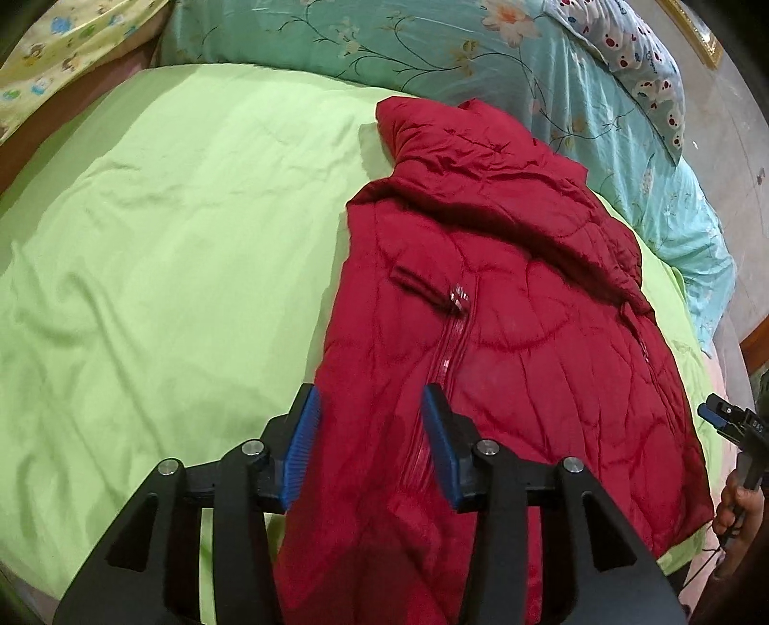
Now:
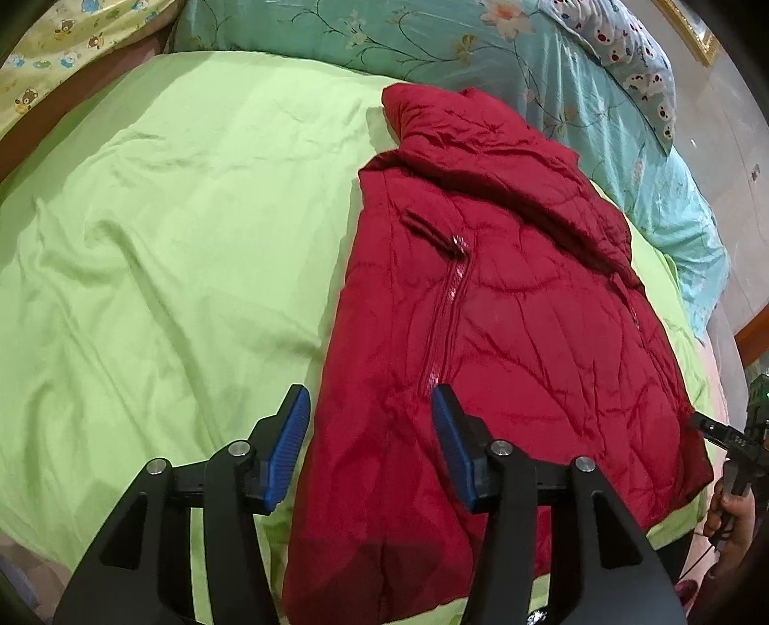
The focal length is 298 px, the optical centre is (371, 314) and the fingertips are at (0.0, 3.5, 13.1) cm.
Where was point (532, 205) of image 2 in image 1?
[541, 238]
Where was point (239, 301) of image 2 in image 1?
[207, 378]
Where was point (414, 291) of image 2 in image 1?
[402, 367]
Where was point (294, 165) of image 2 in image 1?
[275, 198]
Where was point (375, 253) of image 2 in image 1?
[358, 320]
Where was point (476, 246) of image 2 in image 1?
[476, 295]
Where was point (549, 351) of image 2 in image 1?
[553, 414]
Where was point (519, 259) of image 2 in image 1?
[525, 306]
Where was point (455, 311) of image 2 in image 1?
[449, 384]
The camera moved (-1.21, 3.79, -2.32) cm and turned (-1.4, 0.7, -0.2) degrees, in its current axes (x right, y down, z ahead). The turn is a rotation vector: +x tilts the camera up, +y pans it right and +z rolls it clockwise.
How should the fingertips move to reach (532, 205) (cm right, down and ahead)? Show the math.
Match in image 1: (541, 238)
Lens distortion: too large to triangulate
Estimated depth: about 25.9 cm
Right of the camera: about 16.7 cm
Down from the camera: about -11.3 cm
From the fingertips = (right, down, depth) - fingertips = (16.7, -11.3, 25.9) - (0.0, 3.5, 13.1) = (16.7, -14.8, 12.8) cm
Is that point where the fingertips would close? no
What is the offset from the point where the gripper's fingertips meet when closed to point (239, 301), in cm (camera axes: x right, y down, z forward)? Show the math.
Match in image 1: (207, 378)
Lens distortion: too large to triangulate
Estimated depth: about 16.2 cm
Right of the camera: about -7.7 cm
Down from the camera: about -0.8 cm
From the fingertips = (right, down, depth) - fingertips = (-7.7, -0.8, 16.2) - (0.0, 3.5, 13.1) = (-7.7, -4.3, 3.1) cm
Is that point where the fingertips would close? no
